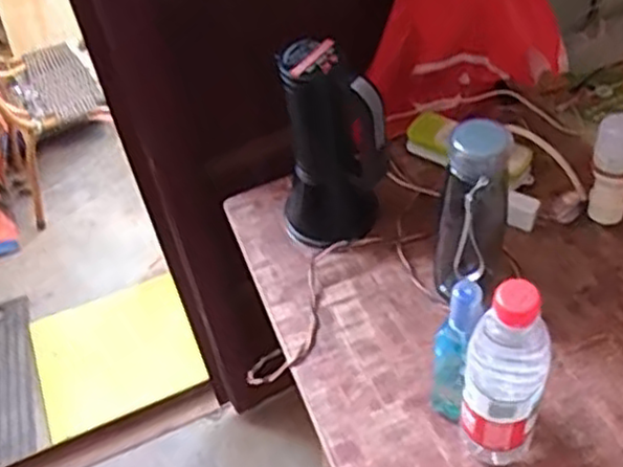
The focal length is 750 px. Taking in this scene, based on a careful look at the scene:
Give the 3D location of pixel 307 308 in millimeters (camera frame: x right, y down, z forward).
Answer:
(-4, 79, 789)

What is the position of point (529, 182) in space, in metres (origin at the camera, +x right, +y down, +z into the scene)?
(0.251, -0.059, 0.852)

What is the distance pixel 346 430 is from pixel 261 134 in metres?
0.441

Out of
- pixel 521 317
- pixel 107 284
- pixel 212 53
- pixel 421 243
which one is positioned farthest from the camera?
pixel 107 284

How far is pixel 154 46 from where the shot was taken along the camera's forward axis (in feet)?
2.879

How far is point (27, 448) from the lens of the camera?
4.785ft

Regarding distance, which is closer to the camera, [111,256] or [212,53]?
[212,53]

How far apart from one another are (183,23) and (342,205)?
274 millimetres

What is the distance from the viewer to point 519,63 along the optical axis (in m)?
0.962

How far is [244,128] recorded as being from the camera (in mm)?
986

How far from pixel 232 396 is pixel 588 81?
79.8cm

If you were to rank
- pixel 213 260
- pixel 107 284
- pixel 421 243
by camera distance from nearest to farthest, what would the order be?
pixel 421 243 → pixel 213 260 → pixel 107 284

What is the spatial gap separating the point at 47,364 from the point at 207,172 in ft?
3.026

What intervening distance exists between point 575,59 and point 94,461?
1104 mm

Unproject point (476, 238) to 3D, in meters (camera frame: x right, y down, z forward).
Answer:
(0.161, 0.005, 0.723)

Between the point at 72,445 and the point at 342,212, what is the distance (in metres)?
0.857

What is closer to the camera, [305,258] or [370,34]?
[305,258]

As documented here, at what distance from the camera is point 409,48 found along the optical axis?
0.936 meters

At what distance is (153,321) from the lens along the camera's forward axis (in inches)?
69.10

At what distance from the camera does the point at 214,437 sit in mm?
1417

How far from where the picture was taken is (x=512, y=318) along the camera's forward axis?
51.0cm

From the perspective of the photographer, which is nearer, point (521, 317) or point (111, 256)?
point (521, 317)

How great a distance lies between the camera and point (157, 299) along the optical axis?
1.736 m
